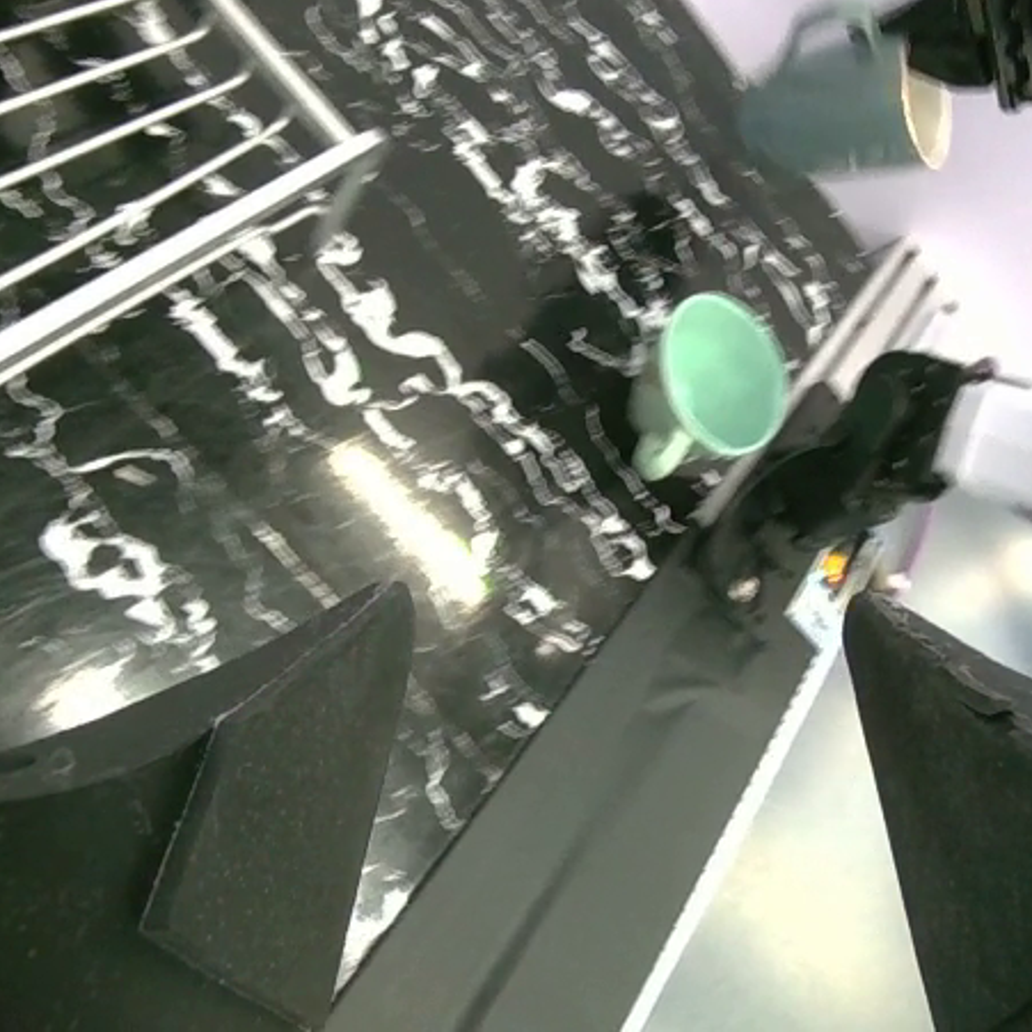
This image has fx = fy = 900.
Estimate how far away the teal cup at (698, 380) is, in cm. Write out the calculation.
Actual span ≈ 9.4 cm
Edge pixels: (632, 399), (784, 357)
Span in the image = √((784 − 632)² + (399 − 357)²) = 158 px
Distance = focal length × actual span ÷ span in the image = 900 × 9.4 ÷ 158 = 53.5 cm
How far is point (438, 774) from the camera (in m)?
0.392
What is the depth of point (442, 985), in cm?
36.6
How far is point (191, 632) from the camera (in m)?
0.348
